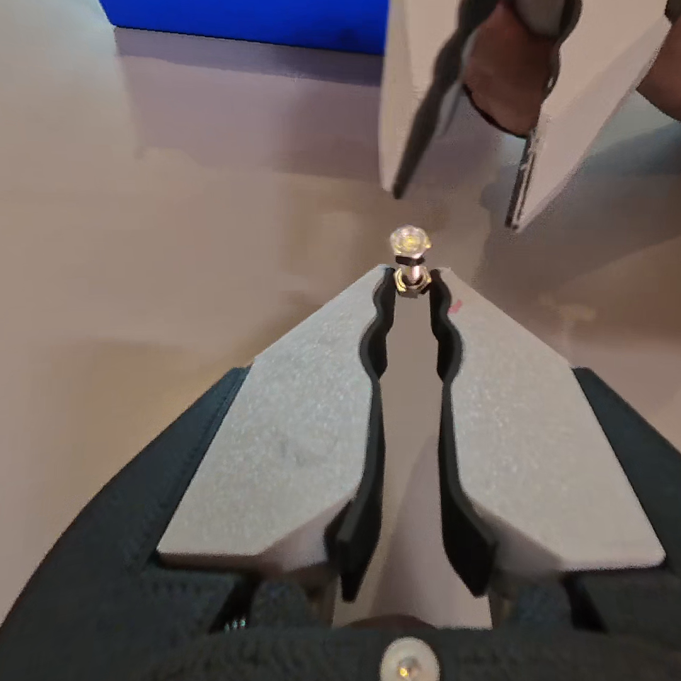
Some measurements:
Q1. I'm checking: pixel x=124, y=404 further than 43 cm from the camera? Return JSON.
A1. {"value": false}

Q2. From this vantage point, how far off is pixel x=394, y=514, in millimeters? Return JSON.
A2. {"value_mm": 180}

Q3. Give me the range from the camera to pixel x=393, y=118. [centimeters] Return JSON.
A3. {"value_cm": 12.8}

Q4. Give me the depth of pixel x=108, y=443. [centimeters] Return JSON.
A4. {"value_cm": 20.1}

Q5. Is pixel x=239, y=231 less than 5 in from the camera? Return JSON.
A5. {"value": false}

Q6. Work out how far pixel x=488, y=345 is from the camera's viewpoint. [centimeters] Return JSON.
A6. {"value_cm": 9.8}

